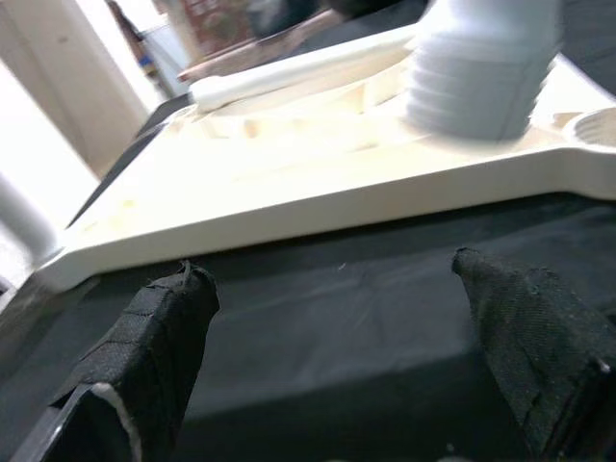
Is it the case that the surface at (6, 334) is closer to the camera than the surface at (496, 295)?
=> no
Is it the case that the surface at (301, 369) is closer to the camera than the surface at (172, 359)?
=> no
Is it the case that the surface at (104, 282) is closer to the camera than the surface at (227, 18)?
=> yes
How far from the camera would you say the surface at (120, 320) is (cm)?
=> 7.4 cm
